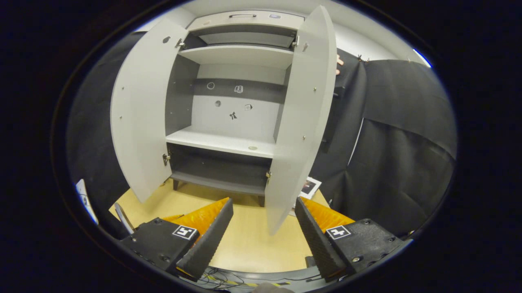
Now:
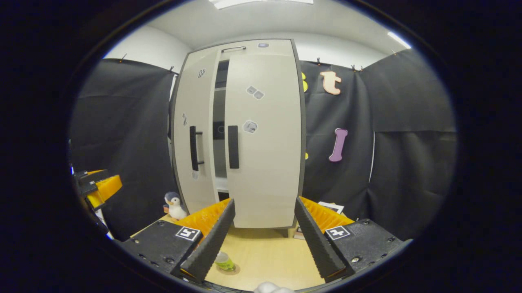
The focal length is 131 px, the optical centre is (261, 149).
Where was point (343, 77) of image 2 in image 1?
[346, 62]
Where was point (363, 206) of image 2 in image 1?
[338, 187]
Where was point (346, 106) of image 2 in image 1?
[341, 87]
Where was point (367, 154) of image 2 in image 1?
[352, 137]
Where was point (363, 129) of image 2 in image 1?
[353, 113]
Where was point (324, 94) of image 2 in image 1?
hidden
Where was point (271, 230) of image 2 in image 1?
[247, 196]
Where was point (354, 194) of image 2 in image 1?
[332, 173]
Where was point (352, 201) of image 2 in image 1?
[329, 179]
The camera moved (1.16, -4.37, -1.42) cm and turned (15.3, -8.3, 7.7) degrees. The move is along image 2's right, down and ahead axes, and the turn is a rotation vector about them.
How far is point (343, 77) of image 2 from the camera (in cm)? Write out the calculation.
In image 1: (346, 62)
Lens distortion: too large to triangulate
Estimated depth ~ 83.6 cm
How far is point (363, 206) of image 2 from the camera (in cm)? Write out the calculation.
In image 1: (338, 187)
Lens distortion: too large to triangulate
Estimated depth ~ 84.6 cm
